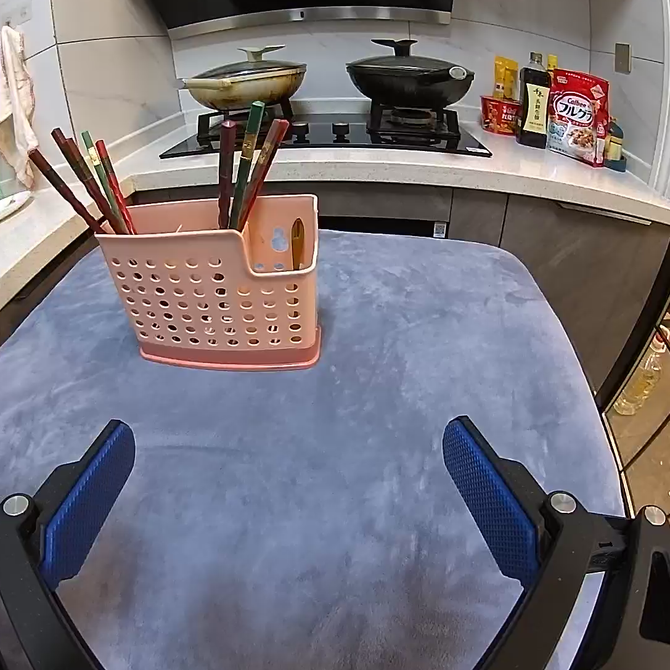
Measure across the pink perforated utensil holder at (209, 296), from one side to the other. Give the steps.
Physical size ≈ 15.9 cm
Edge pixels: (206, 199), (212, 368)
Size in pixels = √((212 - 206)² + (368 - 199)²) = 169 px
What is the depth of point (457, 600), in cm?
18.1
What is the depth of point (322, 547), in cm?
22.5
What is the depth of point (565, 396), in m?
0.292
